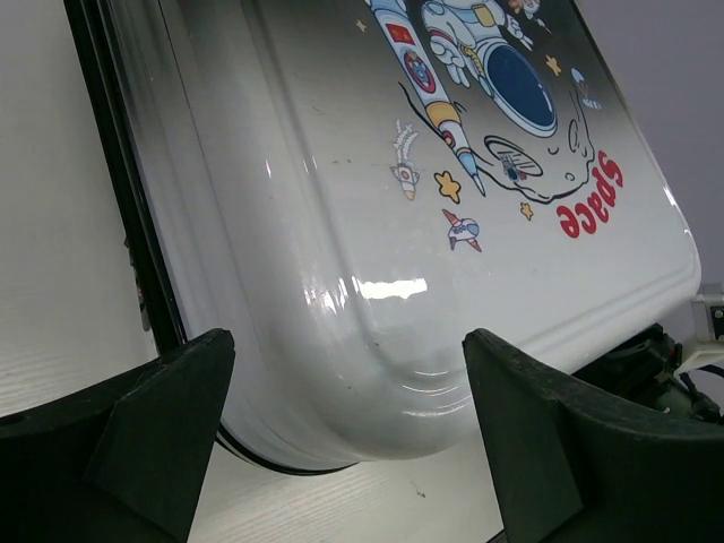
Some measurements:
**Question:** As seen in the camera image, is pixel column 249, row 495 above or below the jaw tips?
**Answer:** below

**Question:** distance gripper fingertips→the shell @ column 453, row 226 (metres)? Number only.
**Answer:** 0.075

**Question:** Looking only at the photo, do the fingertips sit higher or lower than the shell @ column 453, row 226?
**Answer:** lower

